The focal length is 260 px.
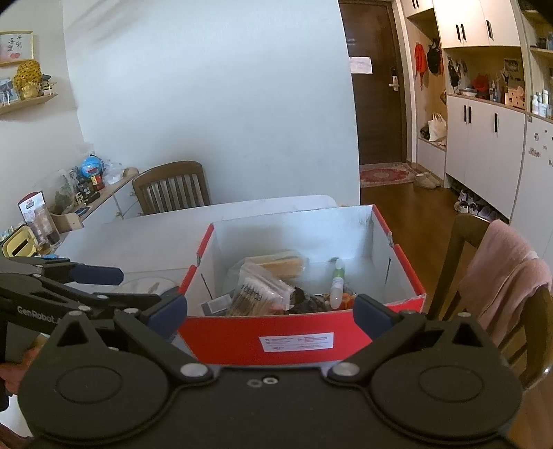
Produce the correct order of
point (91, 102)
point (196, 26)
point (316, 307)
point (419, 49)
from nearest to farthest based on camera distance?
point (316, 307) < point (196, 26) < point (91, 102) < point (419, 49)

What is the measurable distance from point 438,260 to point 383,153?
1813 mm

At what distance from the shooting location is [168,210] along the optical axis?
1.411 metres

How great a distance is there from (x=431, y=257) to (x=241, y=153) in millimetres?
1308

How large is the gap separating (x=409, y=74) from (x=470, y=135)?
1.136 m

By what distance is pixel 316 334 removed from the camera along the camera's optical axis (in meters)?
0.247

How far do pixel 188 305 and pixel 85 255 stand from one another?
22.88 inches

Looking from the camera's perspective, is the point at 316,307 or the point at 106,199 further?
the point at 106,199

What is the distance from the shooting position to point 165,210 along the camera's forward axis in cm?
140.8

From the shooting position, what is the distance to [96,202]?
1.019 metres

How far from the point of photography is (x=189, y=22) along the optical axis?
91.8cm

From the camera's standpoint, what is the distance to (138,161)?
1.315 meters

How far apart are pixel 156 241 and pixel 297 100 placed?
0.973 metres

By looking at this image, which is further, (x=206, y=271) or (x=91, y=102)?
(x=91, y=102)

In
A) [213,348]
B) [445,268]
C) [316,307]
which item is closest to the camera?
[213,348]

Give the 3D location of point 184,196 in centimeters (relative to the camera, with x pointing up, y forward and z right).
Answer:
(22.2, 138.5, -48.8)

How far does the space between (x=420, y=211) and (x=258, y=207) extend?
1758 millimetres

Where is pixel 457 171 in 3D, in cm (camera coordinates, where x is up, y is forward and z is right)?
(58.8, 183.6, 169.5)

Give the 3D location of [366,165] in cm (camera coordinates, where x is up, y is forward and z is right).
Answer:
(83.7, 281.6, 112.4)

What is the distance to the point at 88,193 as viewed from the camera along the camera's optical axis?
1.126 meters

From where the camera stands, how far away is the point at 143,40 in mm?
946

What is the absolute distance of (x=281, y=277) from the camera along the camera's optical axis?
1.105ft
